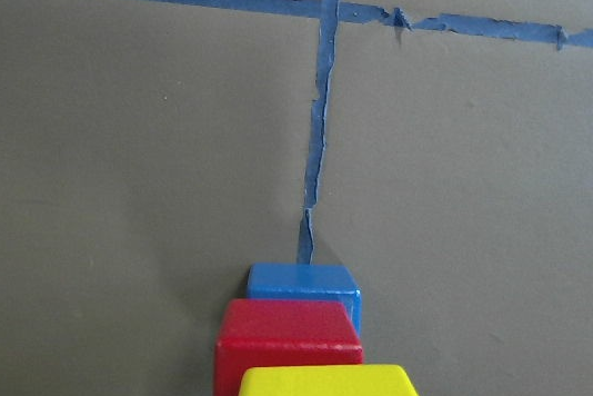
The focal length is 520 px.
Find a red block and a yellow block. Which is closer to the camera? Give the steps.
Red block: pixel (264, 332), depth ≈ 18.2 cm
Yellow block: pixel (339, 390), depth ≈ 14.3 cm
Compare the depths: 14.3 < 18.2
Answer: yellow block
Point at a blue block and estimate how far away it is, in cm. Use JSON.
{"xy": [272, 279], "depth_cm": 23.5}
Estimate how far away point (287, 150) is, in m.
0.269
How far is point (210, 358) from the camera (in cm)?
26.9
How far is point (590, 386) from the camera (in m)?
0.279
